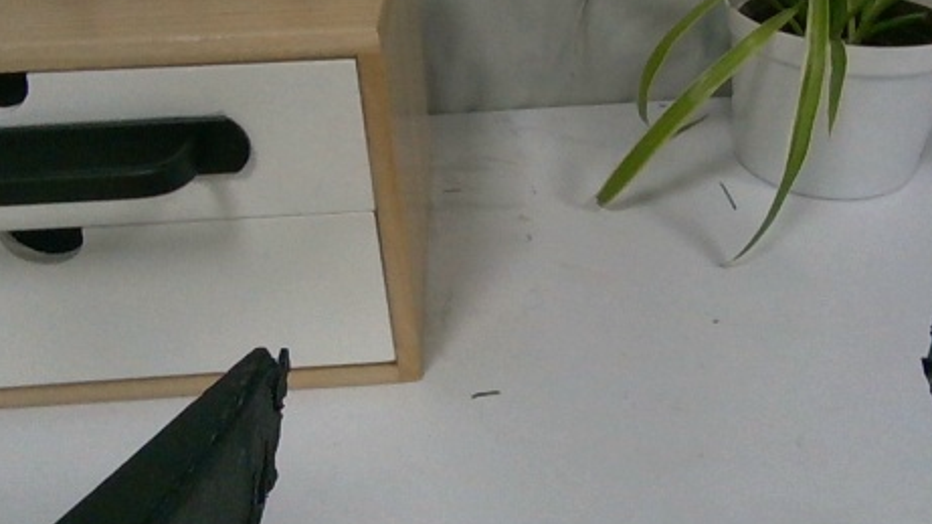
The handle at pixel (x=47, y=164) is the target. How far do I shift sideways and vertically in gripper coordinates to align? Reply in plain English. The sideways and vertical offset from the gripper's axis to the handle at pixel (x=47, y=164) is 20.9 centimetres to the left and 10.1 centimetres down.
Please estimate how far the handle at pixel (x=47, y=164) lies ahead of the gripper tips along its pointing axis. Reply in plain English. Projected onto the approach axis, the distance from the fingertips to the handle at pixel (x=47, y=164) comes to 22.4 centimetres.
